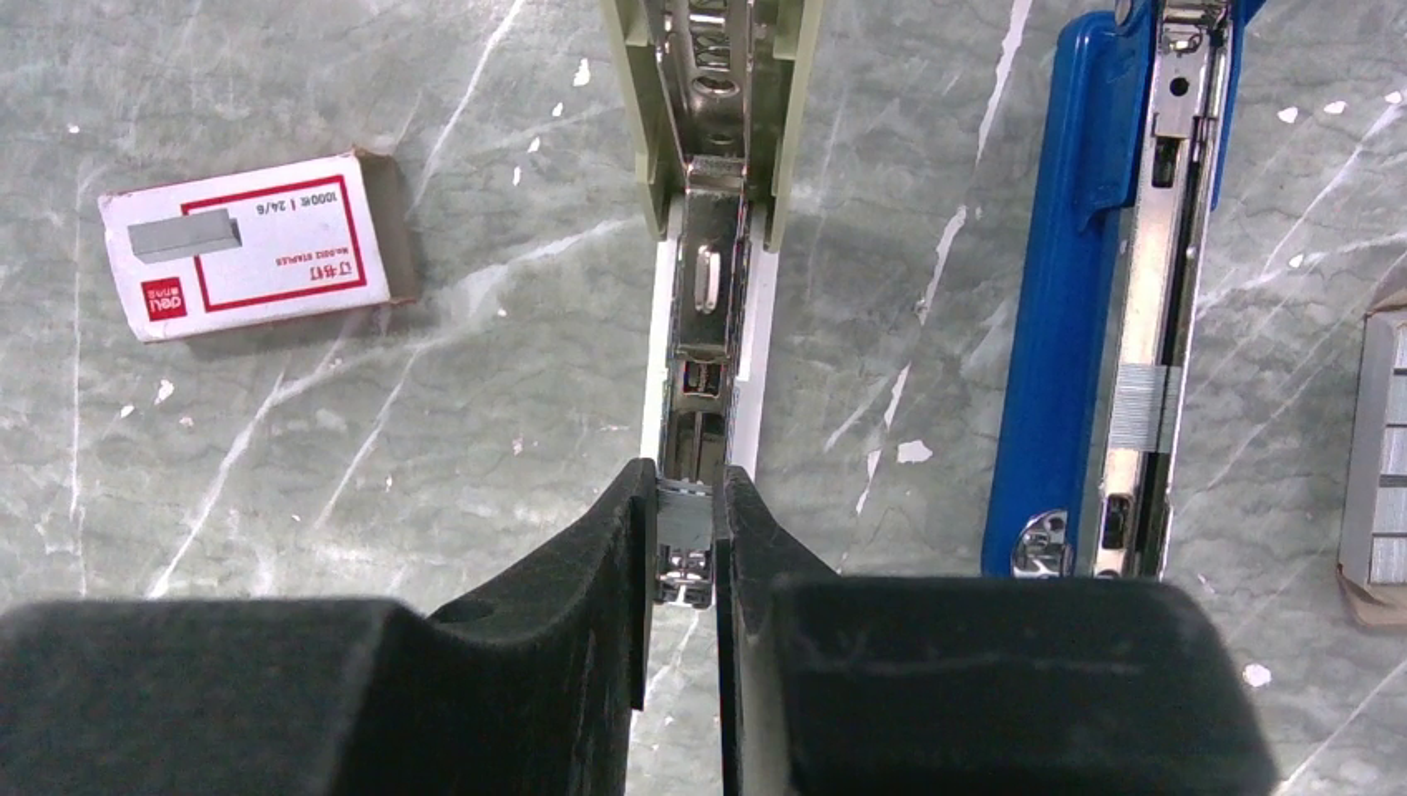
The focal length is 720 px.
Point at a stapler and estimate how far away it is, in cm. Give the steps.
Location: (1150, 53)
Edge pixels: (1025, 270), (1195, 300)
Apparent span = √((1195 − 1025)² + (300 − 270)²) = 173 px
True span ≈ 3.7 cm
Distance = focal length × true span / apparent span = 720 × 3.7 / 173 = 15.4 cm
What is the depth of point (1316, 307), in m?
0.18
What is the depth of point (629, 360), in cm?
19.0
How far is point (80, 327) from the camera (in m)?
0.20
